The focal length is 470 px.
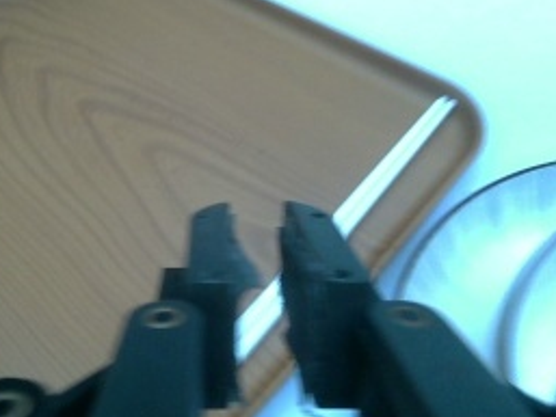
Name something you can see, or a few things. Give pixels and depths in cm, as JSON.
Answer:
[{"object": "thin white stick", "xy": [396, 169], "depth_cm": 23.4}]

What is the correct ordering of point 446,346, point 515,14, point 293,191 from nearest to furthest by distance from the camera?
point 446,346, point 293,191, point 515,14

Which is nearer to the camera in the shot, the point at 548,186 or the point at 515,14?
the point at 548,186

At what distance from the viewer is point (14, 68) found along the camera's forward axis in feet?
1.000

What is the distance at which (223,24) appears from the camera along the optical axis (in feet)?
0.997

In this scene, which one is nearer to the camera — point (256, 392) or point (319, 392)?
point (319, 392)

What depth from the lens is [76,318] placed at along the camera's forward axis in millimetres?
212

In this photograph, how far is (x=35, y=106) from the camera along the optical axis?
283mm

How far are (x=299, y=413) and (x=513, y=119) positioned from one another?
178 millimetres

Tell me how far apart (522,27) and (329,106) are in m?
0.120

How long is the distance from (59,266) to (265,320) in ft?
0.358

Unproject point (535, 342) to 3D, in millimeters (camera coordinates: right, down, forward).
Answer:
(91, 48, 180)

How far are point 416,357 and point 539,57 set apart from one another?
10.24 inches

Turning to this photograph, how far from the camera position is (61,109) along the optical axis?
0.917 feet

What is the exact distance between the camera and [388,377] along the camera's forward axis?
66 millimetres

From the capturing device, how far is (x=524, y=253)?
20.7 cm

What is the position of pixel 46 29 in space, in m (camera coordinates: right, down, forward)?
(-0.167, -0.130, 0.321)

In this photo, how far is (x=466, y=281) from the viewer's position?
20.3 centimetres
